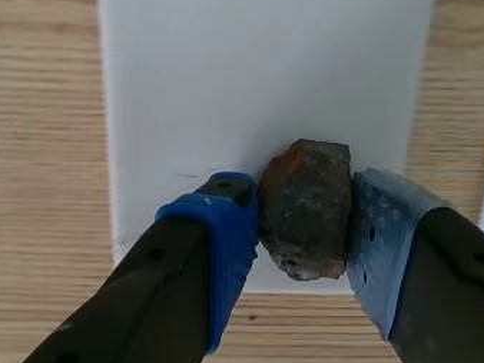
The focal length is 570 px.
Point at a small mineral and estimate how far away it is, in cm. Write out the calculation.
Pixel: (305, 183)
Edge pixels: (260, 211), (350, 208)
Apparent size = sqrt((350 - 260)^2 + (211 - 208)^2) = 90 px
True size ≈ 2.0 cm
Depth = focal length * true size / apparent size = 570 * 2.0 / 90 = 12.7 cm
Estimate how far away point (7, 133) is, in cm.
12.2
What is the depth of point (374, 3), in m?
0.10
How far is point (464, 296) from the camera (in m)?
0.09
